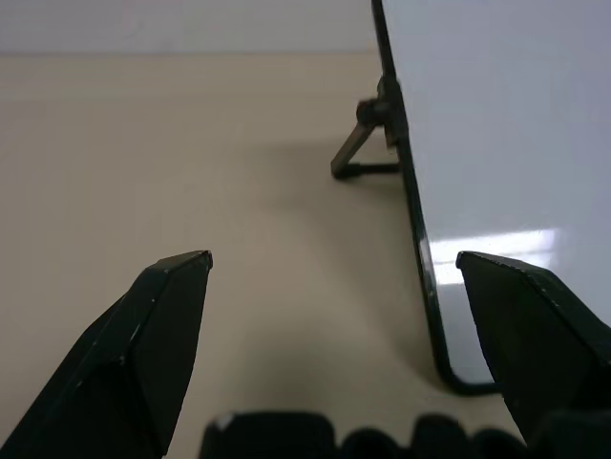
What's the depth to the spot at [309, 422]? Report lengths in centimeters.

5.3 cm, roughly.

Is the spot at [316, 231] or is the spot at [495, 272] the farther one from the camera?

the spot at [316, 231]

Depth to the spot at [486, 295], please. Report lengths in centimeters.

9.0 cm, roughly.

Which is closest to the camera between the spot at [516, 323] and the spot at [300, 239]?

Closer: the spot at [516, 323]

What is the depth value of the spot at [180, 371]? Report lengths in centimeters.

Its depth is about 7.8 cm.

Tell me how far it is between the spot at [300, 239] and the spot at [180, 371]. Report lengths in centimeters.

~15.8 cm

How far apart, point to point, are the spot at [486, 295] and the spot at [316, 231]? Report lengths in centimeters.

Just about 15.1 cm.

